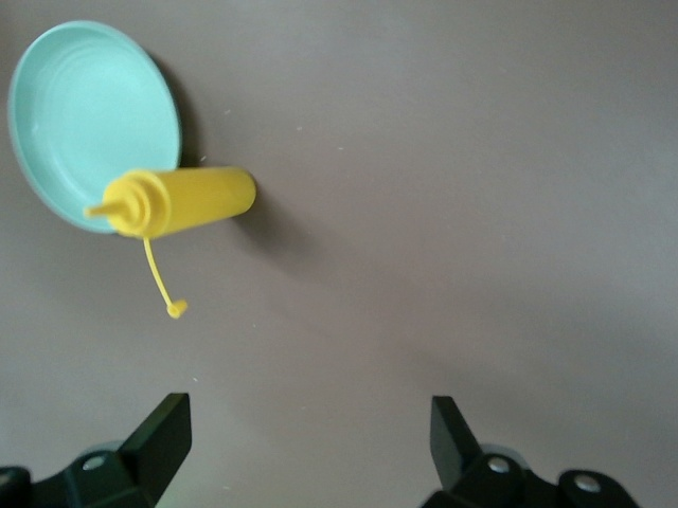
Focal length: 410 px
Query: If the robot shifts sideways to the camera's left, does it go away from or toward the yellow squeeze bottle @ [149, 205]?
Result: Toward
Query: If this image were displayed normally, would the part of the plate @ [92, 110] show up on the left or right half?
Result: Left
